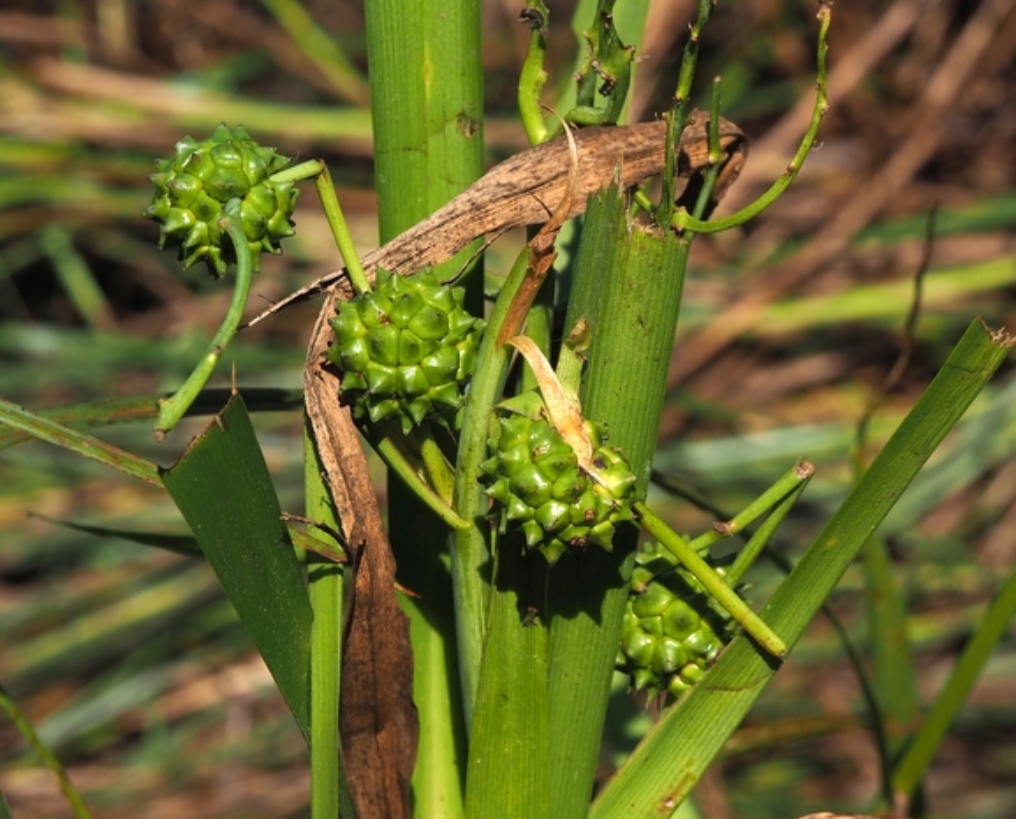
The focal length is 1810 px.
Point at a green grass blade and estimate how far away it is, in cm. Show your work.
Pixel: (407, 198)
Opposite edges: (421, 0), (442, 811)
Apparent size = √((442 - 421)² + (811 - 0)²) = 811 px
Real size ≈ 12.0 cm
Distance = focal length × real size / apparent size = 1810 × 12.0 / 811 = 26.8 cm
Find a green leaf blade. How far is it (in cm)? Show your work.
Pixel: (247, 546)
Opposite edges: (208, 427), (307, 733)
Apparent size = √((307 - 208)² + (733 - 427)²) = 322 px
Real size ≈ 4.2 cm
Distance = focal length × real size / apparent size = 1810 × 4.2 / 322 = 23.6 cm
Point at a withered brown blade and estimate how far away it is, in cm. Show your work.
Pixel: (543, 192)
Opposite edges: (250, 323), (729, 122)
Apparent size = √((729 - 250)² + (323 - 122)²) = 519 px
Real size ≈ 7.5 cm
Distance = focal length × real size / apparent size = 1810 × 7.5 / 519 = 26.2 cm
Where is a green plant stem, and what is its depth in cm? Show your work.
Pixel: (795, 596)
Opposite edges: (622, 818), (999, 332)
Apparent size = √((999 - 622)² + (818 - 332)²) = 615 px
Real size ≈ 8.8 cm
Distance = focal length × real size / apparent size = 1810 × 8.8 / 615 = 25.9 cm
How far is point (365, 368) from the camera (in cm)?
24.3
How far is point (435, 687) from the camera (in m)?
0.284
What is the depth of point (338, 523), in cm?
25.8
